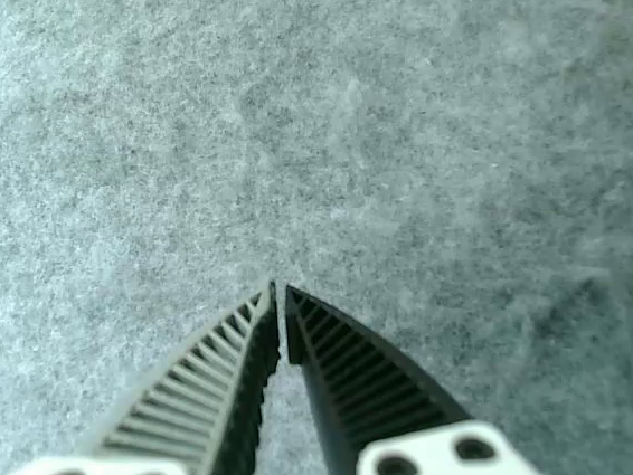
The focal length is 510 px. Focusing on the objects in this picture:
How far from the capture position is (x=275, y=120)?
15.7 cm

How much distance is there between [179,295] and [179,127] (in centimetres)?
5.4

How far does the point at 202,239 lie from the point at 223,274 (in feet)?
0.042

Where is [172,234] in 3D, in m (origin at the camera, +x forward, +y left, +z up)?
(0.162, 0.046, 0.001)

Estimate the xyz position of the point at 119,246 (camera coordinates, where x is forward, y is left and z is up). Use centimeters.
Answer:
(16.5, 6.4, -0.3)

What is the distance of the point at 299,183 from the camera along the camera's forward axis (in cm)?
15.4

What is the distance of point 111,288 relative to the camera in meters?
0.165

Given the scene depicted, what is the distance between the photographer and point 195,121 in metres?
0.162

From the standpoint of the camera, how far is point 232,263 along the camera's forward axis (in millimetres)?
157

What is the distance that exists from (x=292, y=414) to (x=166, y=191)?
0.260ft

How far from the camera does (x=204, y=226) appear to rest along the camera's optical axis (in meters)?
0.160

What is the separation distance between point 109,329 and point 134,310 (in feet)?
0.035

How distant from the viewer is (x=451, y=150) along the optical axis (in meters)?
0.144

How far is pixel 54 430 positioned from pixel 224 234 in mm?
84

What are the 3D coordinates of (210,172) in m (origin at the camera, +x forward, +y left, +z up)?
(0.160, 0.034, 0.021)

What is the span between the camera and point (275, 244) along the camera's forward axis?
6.07 inches

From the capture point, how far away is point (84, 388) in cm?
16.5
